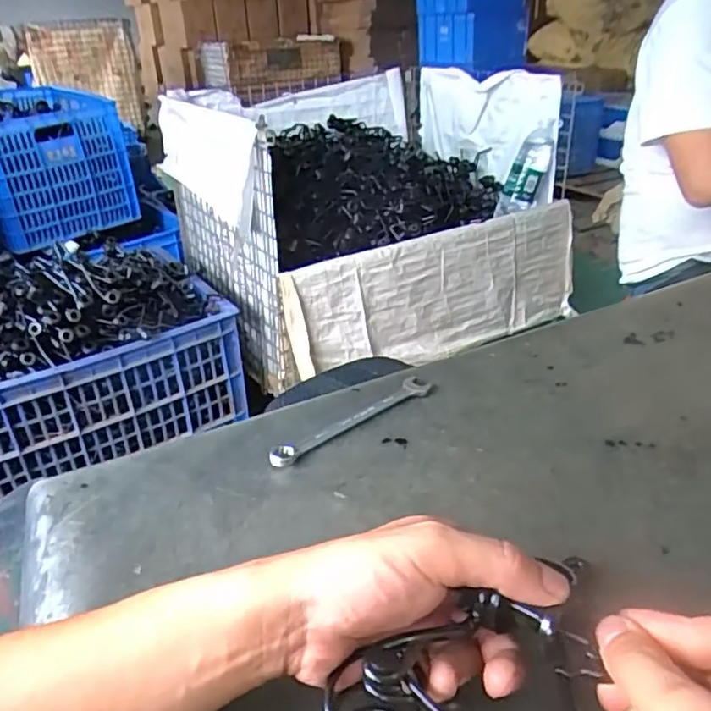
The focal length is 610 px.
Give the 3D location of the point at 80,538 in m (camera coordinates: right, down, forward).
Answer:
(-0.184, 0.123, 0.410)

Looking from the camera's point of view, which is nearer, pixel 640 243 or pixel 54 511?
pixel 54 511

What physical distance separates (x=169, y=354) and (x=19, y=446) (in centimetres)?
35.5

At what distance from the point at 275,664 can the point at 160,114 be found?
1.77 meters

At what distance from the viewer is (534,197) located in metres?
1.81

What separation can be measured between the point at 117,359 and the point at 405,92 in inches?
60.95

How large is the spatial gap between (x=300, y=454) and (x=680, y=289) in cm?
51.1

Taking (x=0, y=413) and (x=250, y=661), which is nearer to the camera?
(x=250, y=661)

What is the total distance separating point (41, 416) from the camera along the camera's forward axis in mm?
1257

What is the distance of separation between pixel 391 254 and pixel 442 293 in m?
0.20

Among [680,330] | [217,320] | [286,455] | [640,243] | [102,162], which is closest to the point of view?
[286,455]

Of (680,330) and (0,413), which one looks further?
(0,413)

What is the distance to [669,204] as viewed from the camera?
42.53 inches

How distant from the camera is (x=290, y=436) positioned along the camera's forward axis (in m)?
0.49

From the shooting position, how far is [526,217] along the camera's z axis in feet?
5.67

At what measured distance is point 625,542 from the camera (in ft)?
1.29

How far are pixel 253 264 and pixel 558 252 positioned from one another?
2.901 feet

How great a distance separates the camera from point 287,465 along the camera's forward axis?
472 mm

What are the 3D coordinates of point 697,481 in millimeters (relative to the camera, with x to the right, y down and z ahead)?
(248, 91, 442)

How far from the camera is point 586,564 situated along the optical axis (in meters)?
0.38

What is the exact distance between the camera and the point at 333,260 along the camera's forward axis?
4.777ft

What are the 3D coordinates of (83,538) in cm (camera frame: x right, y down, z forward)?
(-18.3, 12.3, 41.0)

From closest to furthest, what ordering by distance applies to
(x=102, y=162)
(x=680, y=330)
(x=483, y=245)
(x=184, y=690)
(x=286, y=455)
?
1. (x=184, y=690)
2. (x=286, y=455)
3. (x=680, y=330)
4. (x=483, y=245)
5. (x=102, y=162)
